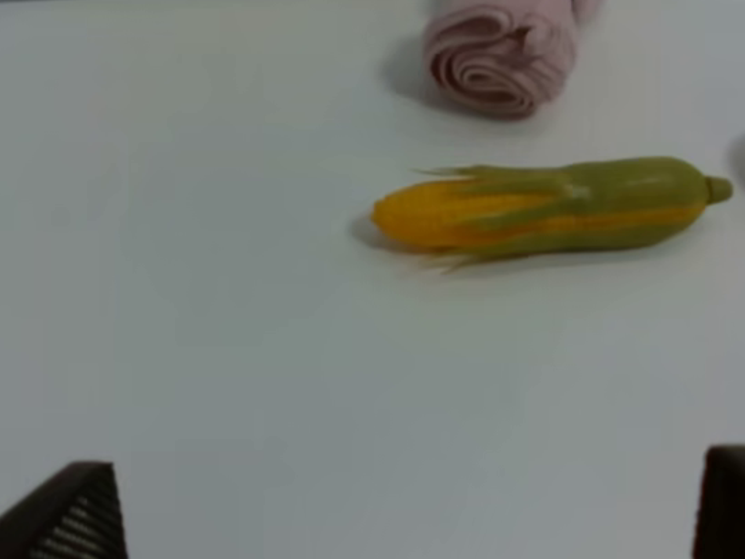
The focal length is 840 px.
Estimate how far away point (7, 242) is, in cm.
46.9
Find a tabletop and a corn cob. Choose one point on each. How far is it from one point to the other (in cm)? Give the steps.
Tabletop: at (188, 325), depth ≈ 42.9 cm
Corn cob: at (551, 207), depth ≈ 43.5 cm
Difference in the image plane ≈ 19.6 cm
Depth difference = 43.5 - 42.9 = 0.6 cm
Distance = sqrt(difference in the image plane^2 + depth difference^2) = sqrt(19.6^2 + 0.6^2) = 19.6 cm
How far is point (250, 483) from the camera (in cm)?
37.0
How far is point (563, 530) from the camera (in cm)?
35.4
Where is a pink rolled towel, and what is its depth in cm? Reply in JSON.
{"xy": [504, 48], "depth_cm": 48.1}
